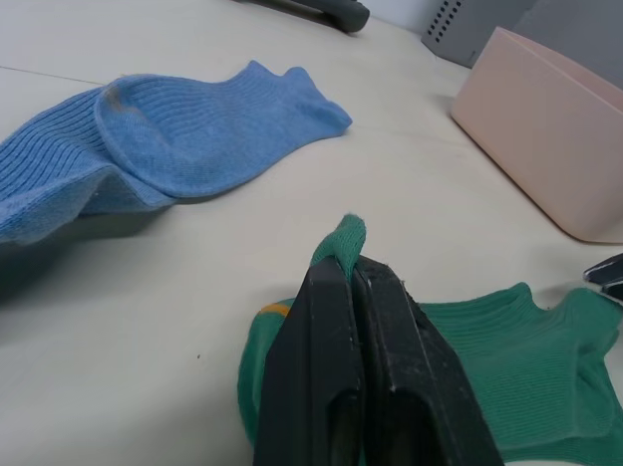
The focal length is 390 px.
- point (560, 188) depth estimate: 35 centimetres
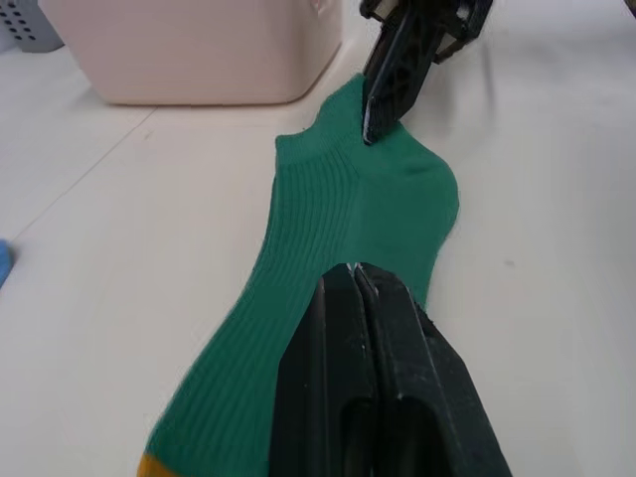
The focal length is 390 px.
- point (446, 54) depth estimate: 22 centimetres
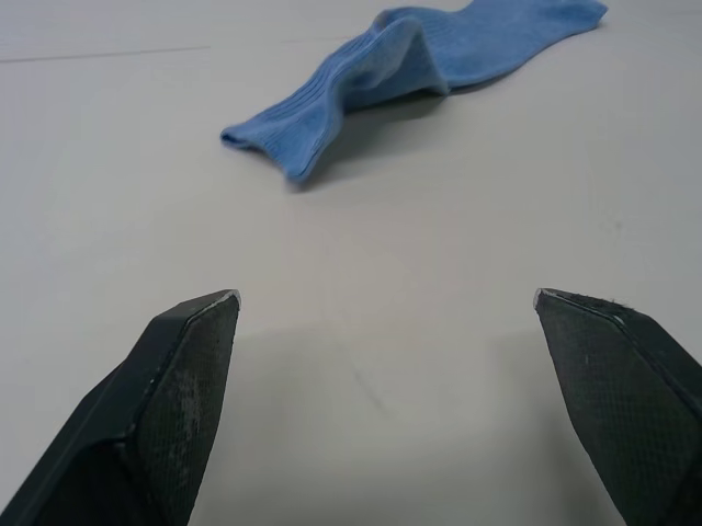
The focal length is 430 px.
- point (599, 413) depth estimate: 8 centimetres
